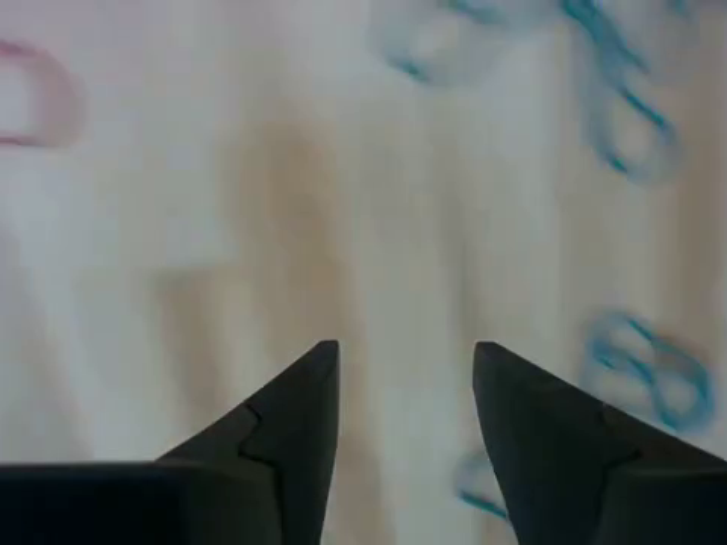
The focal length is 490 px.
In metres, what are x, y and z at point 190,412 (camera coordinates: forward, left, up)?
(0.225, 0.080, -0.065)

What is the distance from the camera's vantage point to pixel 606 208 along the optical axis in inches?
8.25

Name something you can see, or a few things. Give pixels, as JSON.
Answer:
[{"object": "grey-green bands", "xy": [648, 371]}]

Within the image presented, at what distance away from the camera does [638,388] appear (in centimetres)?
23.4

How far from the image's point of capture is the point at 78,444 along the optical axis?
226mm

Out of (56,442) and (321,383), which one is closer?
(321,383)

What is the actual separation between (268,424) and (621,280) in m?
0.199

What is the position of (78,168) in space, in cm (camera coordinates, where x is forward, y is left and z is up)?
(19.5, 11.4, 4.1)

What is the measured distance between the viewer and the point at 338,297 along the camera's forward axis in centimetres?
21.4

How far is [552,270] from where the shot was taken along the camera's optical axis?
215 millimetres

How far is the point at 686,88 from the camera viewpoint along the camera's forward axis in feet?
0.649

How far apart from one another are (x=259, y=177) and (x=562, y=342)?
154mm

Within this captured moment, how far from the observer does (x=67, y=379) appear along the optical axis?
0.218 meters

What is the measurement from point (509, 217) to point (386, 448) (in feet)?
0.403

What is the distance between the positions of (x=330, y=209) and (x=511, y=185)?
0.076 metres

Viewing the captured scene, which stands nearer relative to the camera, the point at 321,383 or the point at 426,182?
the point at 321,383

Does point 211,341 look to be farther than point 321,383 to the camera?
Yes

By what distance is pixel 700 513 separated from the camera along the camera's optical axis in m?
0.044
